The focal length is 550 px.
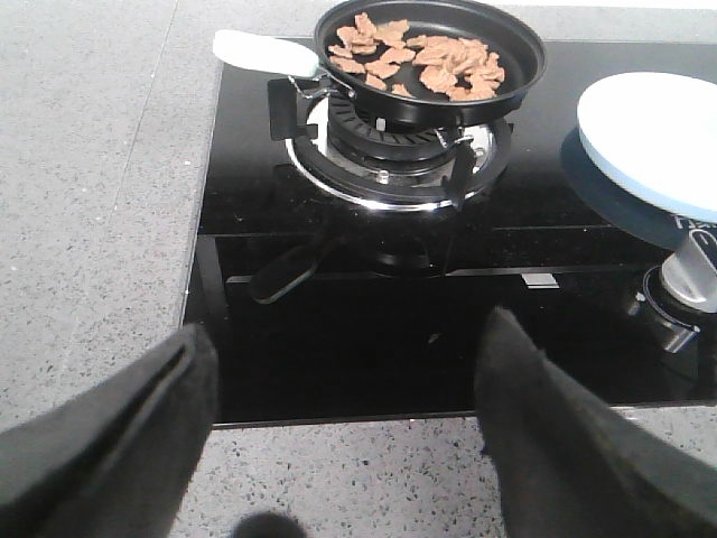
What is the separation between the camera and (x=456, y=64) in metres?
0.394

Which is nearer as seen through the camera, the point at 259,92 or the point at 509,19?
the point at 509,19

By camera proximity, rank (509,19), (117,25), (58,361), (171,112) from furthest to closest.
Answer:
(117,25) → (171,112) → (509,19) → (58,361)

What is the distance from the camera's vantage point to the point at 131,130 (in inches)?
17.60

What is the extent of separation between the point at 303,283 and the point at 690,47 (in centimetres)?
53.2

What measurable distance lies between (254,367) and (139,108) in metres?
0.279

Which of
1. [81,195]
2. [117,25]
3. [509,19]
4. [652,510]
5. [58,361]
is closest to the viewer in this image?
[652,510]

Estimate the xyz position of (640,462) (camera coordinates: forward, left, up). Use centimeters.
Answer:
(6.9, -3.5, -2.7)

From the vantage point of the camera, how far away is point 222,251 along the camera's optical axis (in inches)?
14.22

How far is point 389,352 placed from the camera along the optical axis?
0.315 m

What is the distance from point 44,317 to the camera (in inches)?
12.66

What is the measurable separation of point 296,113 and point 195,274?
14.0cm

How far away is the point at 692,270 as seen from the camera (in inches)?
13.20

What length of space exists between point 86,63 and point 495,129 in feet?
1.235

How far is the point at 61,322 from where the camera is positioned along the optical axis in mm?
320

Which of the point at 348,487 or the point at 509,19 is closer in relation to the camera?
the point at 348,487

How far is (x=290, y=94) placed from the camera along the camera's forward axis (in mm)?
389

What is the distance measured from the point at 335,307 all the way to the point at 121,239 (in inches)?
6.00

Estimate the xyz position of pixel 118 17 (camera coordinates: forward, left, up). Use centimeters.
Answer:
(57.6, 25.1, 23.6)

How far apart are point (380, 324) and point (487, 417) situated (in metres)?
0.219

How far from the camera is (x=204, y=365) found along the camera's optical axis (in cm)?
10.2

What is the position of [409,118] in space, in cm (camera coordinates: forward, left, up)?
(34.9, -3.2, 8.0)
